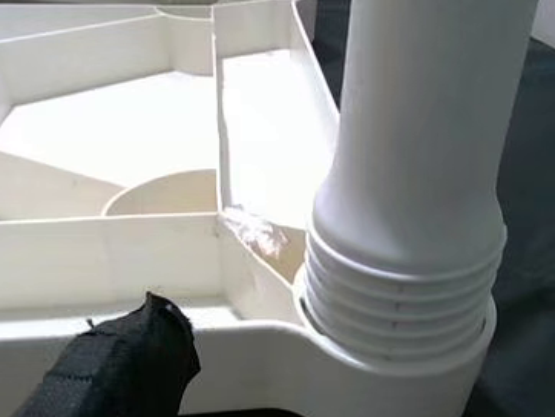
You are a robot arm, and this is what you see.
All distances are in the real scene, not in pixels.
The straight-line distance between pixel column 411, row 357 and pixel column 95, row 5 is thirty-four centimetres.
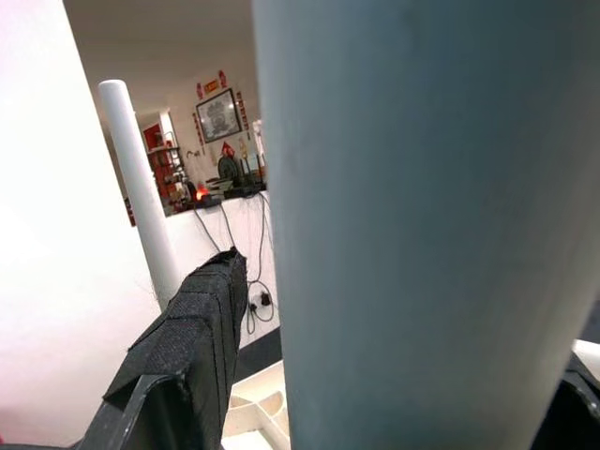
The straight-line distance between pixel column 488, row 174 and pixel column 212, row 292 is six centimetres.
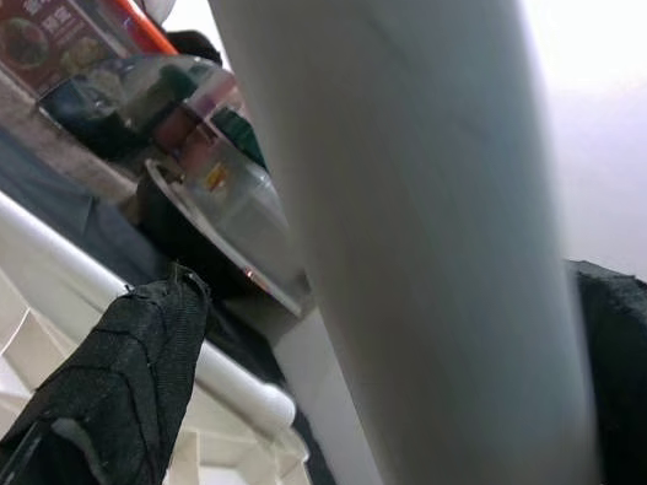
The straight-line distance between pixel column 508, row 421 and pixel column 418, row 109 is five centimetres.
